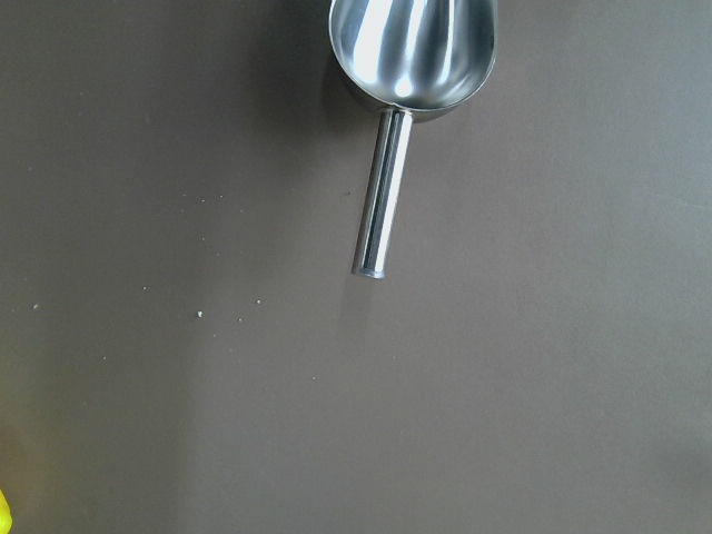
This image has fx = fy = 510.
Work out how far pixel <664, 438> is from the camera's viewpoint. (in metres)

Approx. 0.370 metres.

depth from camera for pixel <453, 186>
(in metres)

Approx. 0.339 metres.

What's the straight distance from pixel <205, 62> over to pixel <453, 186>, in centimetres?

Approx. 17.4 centimetres.

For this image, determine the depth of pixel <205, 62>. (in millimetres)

Approx. 315 millimetres.

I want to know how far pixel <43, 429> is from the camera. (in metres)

Approx. 0.318 metres.

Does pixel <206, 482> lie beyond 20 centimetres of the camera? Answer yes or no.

Yes.

